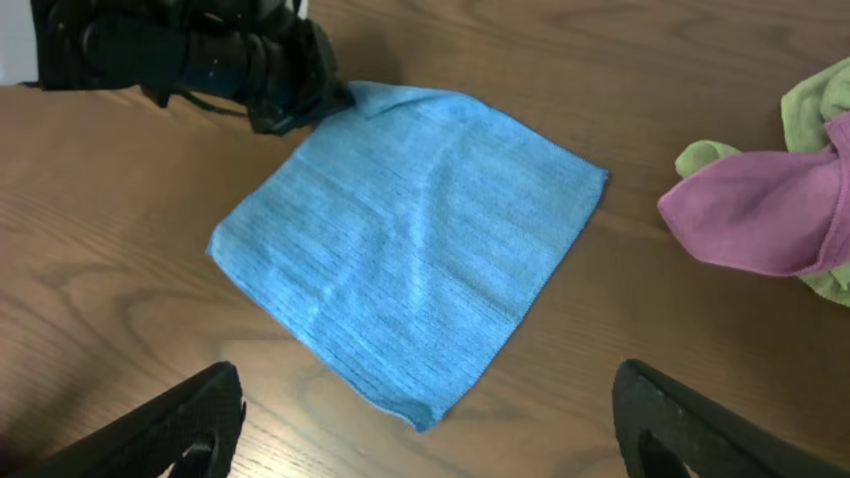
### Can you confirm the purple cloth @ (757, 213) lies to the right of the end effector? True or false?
true

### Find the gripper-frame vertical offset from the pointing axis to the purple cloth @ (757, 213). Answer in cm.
Go 5.5 cm down.

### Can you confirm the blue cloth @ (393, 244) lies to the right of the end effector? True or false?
false

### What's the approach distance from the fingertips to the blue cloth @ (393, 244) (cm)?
30.4 cm from the fingertips.

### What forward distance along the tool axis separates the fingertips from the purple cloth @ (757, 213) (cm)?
Approx. 25.3 cm.

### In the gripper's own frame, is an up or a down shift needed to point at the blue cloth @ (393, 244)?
Move down.

